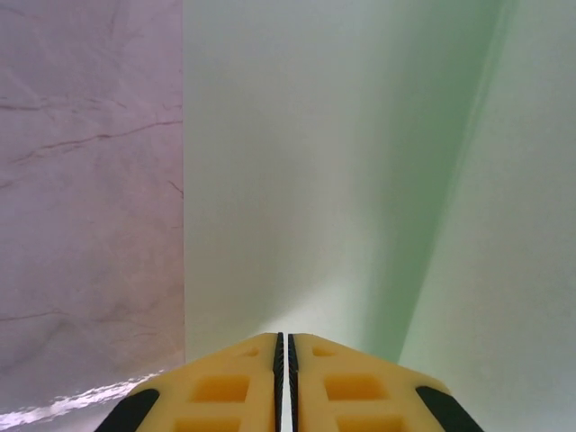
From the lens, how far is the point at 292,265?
9.5cm

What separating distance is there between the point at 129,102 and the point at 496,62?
4.07 inches

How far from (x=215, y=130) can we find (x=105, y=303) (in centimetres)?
4.2

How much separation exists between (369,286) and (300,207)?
0.04 meters

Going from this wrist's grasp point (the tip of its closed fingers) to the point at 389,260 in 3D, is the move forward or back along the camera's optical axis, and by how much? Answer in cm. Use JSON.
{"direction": "forward", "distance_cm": 2.3}

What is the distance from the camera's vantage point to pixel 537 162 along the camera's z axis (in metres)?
0.10

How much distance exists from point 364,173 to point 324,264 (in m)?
0.03

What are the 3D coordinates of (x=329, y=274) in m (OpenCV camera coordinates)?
(0.014, 0.017, 0.103)

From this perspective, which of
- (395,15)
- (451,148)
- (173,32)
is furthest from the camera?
(451,148)

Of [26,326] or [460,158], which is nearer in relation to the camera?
[26,326]

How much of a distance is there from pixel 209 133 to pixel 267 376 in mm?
49

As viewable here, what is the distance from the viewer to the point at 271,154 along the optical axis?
3.14 inches

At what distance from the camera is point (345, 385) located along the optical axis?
0.07 meters

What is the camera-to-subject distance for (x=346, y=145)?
8.9 cm

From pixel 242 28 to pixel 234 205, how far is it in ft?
0.12

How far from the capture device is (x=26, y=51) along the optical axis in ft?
0.17

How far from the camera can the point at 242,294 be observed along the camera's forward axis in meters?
0.09

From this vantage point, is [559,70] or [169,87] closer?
[169,87]

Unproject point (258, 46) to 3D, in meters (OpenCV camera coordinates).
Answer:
(-0.005, -0.033, 0.069)

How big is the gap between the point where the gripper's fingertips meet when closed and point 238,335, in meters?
0.01

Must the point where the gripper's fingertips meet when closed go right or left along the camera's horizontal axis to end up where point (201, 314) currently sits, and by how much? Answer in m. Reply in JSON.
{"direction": "left", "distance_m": 0.021}

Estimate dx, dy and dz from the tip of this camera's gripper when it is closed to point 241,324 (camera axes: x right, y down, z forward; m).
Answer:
(-0.012, -0.006, 0.002)

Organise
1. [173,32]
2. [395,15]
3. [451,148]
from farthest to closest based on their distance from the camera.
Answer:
[451,148]
[395,15]
[173,32]

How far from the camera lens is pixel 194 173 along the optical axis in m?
0.07

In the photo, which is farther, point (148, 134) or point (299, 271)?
point (299, 271)

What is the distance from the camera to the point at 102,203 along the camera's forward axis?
0.07 meters

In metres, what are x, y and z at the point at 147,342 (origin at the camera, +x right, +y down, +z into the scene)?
(-0.032, 0.029, 0.082)
